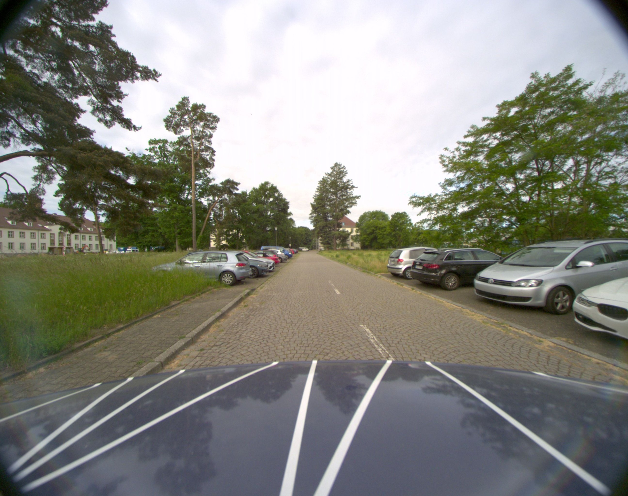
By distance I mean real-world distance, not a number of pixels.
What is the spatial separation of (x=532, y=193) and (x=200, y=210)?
198 feet

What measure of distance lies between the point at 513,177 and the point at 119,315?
18.0 meters

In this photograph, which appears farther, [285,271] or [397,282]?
[285,271]

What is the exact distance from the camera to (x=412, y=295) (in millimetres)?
7787

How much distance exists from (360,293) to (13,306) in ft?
25.7

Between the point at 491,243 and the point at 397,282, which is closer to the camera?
the point at 397,282

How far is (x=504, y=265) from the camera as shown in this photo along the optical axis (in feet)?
20.8

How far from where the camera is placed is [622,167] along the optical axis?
1259 centimetres

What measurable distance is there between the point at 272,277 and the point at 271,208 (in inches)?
2714

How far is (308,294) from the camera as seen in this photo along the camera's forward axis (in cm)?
795

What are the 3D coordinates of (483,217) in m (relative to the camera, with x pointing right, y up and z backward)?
(9.86, 1.91, -12.88)

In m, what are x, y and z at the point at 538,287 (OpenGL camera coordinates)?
(4.92, -0.83, -4.87)

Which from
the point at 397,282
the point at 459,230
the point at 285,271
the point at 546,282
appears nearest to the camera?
the point at 546,282

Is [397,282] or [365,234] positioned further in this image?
[365,234]

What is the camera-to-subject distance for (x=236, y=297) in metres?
7.28

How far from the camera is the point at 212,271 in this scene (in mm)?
8953

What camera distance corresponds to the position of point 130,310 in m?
4.54

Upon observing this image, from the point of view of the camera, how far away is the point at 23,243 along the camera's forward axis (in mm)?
74834

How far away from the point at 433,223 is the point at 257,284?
10373 mm

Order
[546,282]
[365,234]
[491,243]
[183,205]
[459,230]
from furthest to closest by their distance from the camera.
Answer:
[365,234]
[183,205]
[491,243]
[459,230]
[546,282]

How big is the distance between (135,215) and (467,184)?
1778 centimetres

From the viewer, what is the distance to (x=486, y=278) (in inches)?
232

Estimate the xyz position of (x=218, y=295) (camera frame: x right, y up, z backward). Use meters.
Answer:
(-3.34, -1.54, -7.60)
